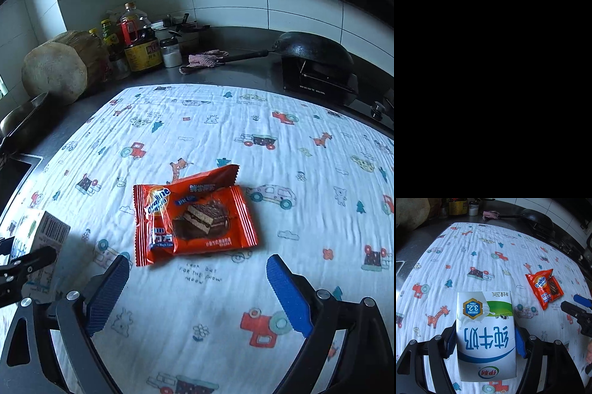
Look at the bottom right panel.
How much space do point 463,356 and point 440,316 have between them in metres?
0.088

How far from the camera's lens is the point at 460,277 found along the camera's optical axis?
177 millimetres

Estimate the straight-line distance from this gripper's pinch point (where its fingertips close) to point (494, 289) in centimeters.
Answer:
6.9

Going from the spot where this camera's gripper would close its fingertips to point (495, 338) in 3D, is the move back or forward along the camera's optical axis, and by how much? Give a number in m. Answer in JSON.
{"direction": "back", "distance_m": 0.043}

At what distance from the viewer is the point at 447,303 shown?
0.148 meters

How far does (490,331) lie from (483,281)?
115mm

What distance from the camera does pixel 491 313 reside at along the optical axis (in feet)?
0.320

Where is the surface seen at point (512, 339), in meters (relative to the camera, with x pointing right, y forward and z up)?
(0.019, 0.088, -0.044)

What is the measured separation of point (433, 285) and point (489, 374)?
17.7cm

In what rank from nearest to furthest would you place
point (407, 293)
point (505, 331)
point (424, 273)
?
point (505, 331), point (407, 293), point (424, 273)

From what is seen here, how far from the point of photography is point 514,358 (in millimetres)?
80

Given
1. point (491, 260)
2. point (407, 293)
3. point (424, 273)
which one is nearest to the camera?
point (407, 293)

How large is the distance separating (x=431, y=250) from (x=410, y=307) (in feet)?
0.574

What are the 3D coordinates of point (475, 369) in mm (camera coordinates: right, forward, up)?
(-17, 71, -74)

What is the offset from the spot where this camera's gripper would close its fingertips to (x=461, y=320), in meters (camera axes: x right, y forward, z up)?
(-0.022, -0.040, 0.008)

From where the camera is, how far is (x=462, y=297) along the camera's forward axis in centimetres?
10.0

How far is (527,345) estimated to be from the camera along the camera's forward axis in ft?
0.233

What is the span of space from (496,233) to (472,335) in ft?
1.139

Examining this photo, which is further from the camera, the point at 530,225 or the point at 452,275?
the point at 530,225

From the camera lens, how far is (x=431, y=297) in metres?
0.145

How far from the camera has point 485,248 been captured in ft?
0.775

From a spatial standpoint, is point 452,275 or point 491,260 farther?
point 491,260

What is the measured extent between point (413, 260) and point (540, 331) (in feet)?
1.220

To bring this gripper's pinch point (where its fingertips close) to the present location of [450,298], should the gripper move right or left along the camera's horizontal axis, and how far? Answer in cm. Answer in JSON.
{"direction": "left", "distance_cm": 6.6}

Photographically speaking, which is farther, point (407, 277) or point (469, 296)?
point (407, 277)

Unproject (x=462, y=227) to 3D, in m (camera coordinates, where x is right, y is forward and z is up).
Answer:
(-0.120, 0.286, 0.280)

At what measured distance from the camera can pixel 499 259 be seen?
224 mm
